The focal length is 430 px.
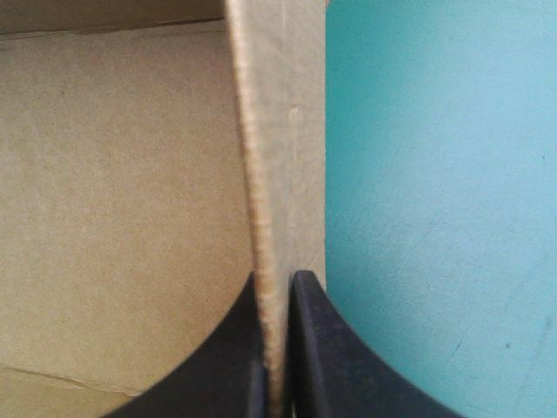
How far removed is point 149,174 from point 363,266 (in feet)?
0.904

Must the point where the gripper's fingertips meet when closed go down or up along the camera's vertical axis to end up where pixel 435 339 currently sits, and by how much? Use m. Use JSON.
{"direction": "down", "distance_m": 0.097}

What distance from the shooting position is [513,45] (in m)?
0.447

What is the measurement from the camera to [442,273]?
39.1 centimetres

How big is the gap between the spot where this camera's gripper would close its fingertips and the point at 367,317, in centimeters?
29.6

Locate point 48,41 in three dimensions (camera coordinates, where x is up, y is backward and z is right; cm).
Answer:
(6.3, -18.6, -9.8)

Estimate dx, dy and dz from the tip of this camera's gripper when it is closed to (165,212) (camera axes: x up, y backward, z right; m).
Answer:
(0.022, -0.064, -0.050)

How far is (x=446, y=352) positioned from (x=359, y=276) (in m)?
0.095

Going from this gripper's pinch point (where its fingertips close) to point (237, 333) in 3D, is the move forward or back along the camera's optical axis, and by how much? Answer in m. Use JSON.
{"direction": "back", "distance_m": 0.037}

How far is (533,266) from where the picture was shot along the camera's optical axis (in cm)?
37.3

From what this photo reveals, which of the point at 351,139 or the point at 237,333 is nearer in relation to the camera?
the point at 237,333

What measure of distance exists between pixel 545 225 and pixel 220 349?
1.279 ft

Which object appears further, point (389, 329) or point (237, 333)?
point (389, 329)

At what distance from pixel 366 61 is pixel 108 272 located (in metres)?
0.383

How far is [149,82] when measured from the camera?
0.582 feet

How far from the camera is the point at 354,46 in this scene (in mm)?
496

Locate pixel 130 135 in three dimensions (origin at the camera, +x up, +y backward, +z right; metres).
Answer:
(0.023, -0.183, -0.062)

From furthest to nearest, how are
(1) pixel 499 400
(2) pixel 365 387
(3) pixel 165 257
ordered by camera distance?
(1) pixel 499 400 > (3) pixel 165 257 > (2) pixel 365 387

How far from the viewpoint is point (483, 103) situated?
43.5 cm

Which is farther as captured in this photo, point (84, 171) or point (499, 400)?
point (499, 400)

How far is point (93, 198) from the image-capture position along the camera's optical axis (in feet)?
0.631

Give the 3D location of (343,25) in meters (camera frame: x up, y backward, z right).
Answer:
(0.192, -0.510, 0.077)

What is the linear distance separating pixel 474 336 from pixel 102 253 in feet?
1.030

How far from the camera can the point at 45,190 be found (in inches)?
7.75

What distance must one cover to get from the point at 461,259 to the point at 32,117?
351 millimetres

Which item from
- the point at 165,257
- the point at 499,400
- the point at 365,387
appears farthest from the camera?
the point at 499,400

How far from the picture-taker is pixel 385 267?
405 mm
